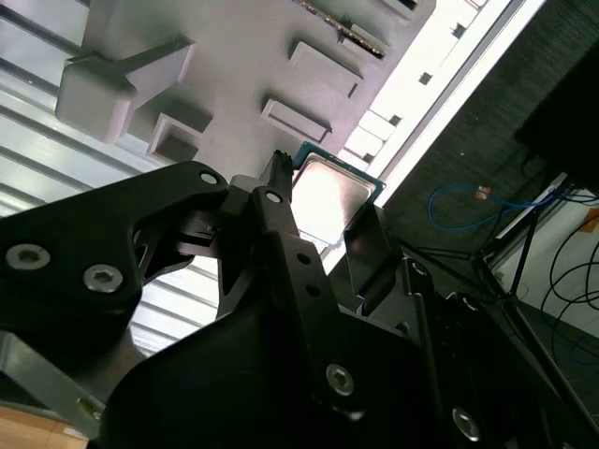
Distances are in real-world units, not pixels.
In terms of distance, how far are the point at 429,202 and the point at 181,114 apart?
1183 mm

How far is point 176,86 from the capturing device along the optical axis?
296mm

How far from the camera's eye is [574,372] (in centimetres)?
169.9

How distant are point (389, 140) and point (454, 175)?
3.451 ft

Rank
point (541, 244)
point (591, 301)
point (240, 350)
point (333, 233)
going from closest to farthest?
point (240, 350) → point (333, 233) → point (541, 244) → point (591, 301)

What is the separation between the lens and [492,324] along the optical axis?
0.367ft

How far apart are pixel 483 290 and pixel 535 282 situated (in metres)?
0.182

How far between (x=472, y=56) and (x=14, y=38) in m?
0.358

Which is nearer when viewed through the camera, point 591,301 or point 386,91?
point 386,91

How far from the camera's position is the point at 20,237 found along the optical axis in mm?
65

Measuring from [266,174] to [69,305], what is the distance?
0.092 metres

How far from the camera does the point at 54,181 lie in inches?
13.74

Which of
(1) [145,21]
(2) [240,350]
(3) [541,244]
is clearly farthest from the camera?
(3) [541,244]

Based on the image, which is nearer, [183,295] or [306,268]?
[306,268]

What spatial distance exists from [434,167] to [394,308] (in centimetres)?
124.2

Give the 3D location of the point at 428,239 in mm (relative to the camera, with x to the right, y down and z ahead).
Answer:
(497, 71, 1420)

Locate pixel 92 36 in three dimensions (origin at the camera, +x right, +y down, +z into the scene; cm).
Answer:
(-15.6, -14.1, 27.8)

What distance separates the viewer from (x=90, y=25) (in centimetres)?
27.4

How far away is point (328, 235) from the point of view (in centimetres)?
16.0

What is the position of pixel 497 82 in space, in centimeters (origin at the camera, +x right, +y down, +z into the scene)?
(59.6, -41.6, 110.0)

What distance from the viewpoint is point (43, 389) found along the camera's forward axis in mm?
62

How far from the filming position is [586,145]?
3.299ft

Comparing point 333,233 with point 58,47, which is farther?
point 58,47
